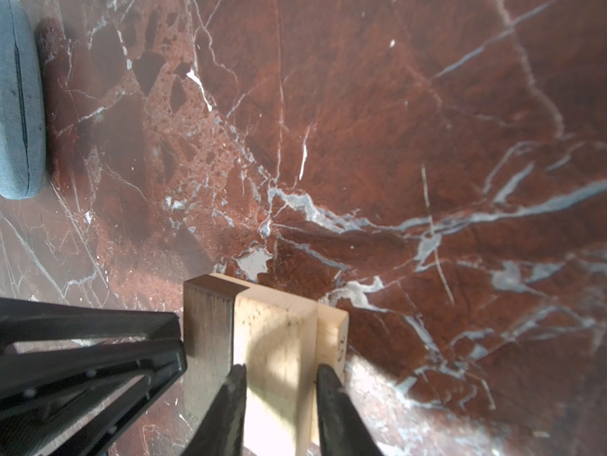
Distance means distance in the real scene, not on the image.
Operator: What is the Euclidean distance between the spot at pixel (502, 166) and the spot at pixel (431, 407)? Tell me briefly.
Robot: roughly 0.080 m
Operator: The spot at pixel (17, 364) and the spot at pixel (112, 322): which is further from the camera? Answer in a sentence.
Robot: The spot at pixel (112, 322) sits farther back.
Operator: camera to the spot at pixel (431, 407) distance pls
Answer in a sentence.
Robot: It's roughly 0.098 m from the lens.
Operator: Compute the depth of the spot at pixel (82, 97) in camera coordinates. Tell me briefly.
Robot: About 0.187 m from the camera.
